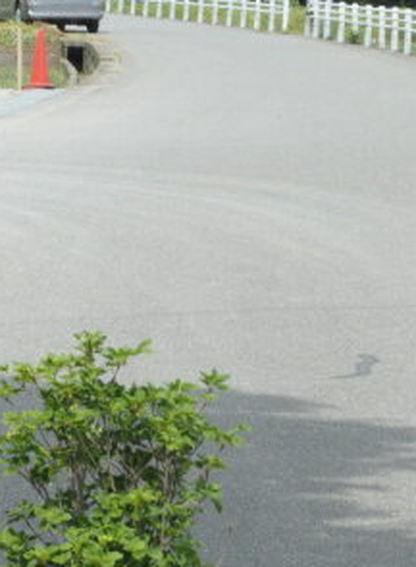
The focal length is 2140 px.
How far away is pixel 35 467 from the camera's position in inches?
166

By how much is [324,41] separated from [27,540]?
43012 mm

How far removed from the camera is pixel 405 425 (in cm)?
922

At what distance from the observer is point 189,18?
60914mm

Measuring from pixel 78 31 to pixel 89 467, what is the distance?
42.2 meters

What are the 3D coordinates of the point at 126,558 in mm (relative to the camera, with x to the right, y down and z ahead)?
(-155, 521, 4050)

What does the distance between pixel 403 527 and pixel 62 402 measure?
3.43 meters

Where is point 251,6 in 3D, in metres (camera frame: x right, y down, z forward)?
(1.15, -7.34, 57.27)

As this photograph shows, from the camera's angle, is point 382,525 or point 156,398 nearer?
point 156,398

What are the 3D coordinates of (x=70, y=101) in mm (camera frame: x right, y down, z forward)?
(-1749, -2309, 27243)

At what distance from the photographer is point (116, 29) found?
4838cm

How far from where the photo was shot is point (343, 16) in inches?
1881

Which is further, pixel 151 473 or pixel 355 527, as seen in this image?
pixel 355 527

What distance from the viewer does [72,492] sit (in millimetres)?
4223

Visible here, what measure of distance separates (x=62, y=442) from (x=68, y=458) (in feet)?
0.20

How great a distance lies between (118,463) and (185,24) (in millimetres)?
51772

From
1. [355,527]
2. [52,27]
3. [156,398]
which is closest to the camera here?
[156,398]

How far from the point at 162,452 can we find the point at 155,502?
0.36ft

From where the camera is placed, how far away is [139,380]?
988 centimetres

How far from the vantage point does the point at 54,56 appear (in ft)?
114

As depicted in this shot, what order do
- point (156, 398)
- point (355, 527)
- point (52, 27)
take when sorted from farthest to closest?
point (52, 27)
point (355, 527)
point (156, 398)

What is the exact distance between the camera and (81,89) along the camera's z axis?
29.3 meters
